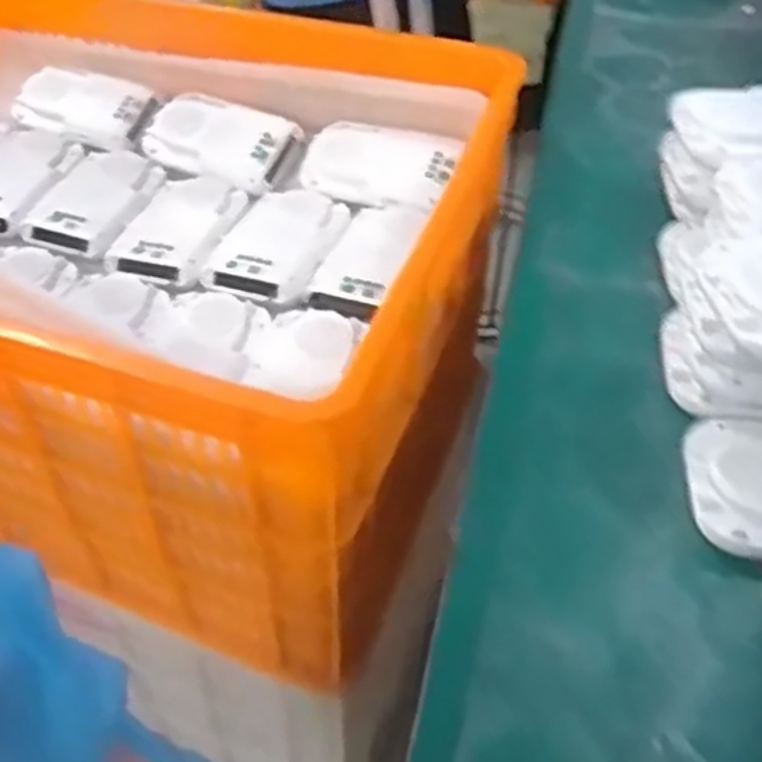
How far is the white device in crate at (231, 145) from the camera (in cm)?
100.1
